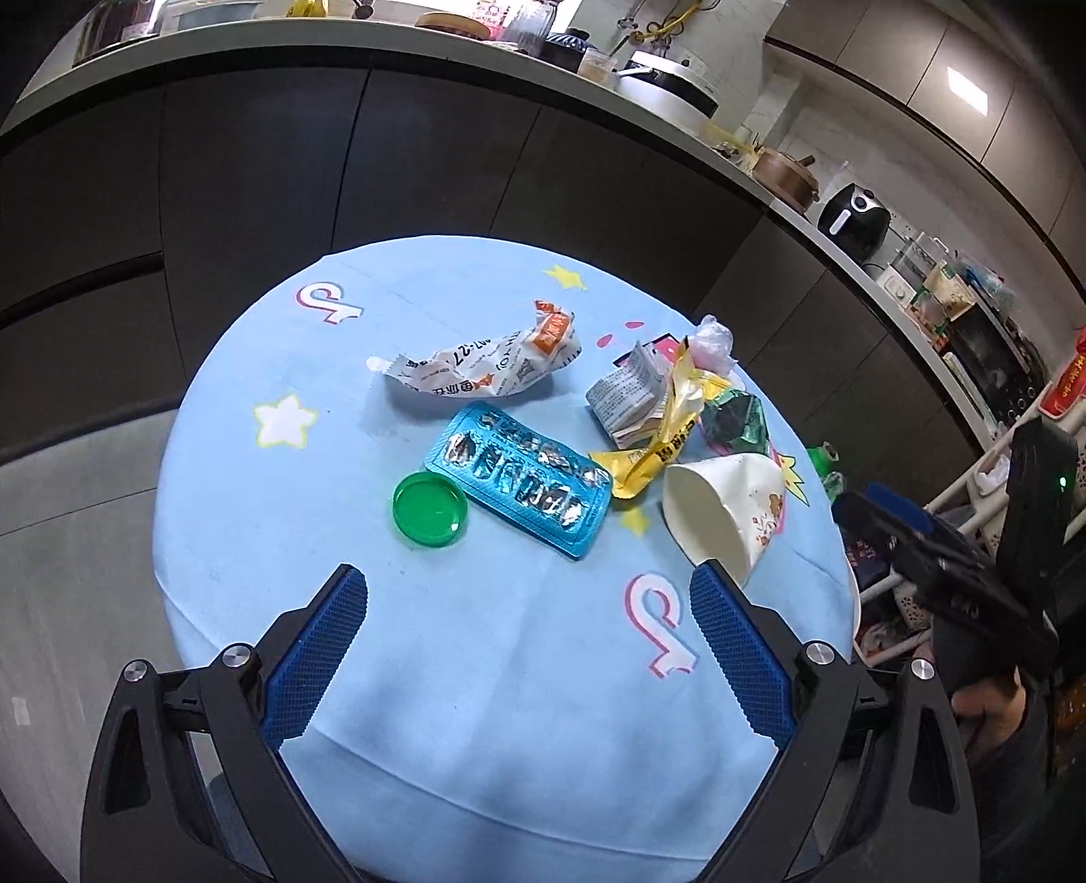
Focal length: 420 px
In the camera image, the white printed wrapper at 486,364 is absent from which side of the crushed paper cup: left or right? Format: JSON
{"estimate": "right"}

To place a cup beside the white printed wrapper at 486,364 on the side away from the crushed paper cup, should it go right or left of the white printed wrapper at 486,364 in the image? Format: JSON
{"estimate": "left"}

To tow the green foil wrapper at 737,422 farther from the blue blister pack, which way should the robot drag it, left or right? Format: JSON
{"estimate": "right"}

Does moving the yellow wrapper at 669,435 leftward, as the camera sees it, eat into the gap between it and the green lid? Format: JSON
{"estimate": "yes"}

If the yellow wrapper at 669,435 were pushed toward the right edge of the photo, would it get horizontally farther from the green lid? Format: JSON
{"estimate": "yes"}

